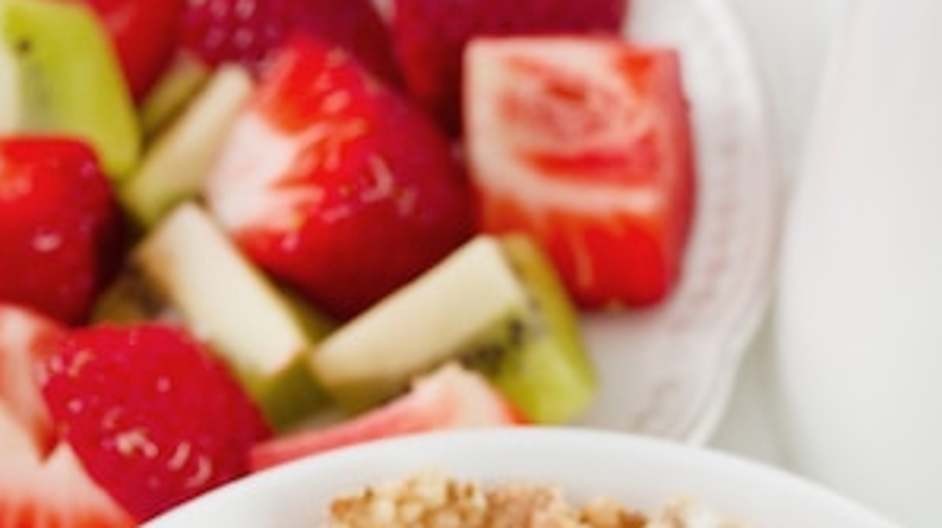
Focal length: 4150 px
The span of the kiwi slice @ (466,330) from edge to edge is 15 millimetres.
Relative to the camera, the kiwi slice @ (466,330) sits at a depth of 461 millimetres.
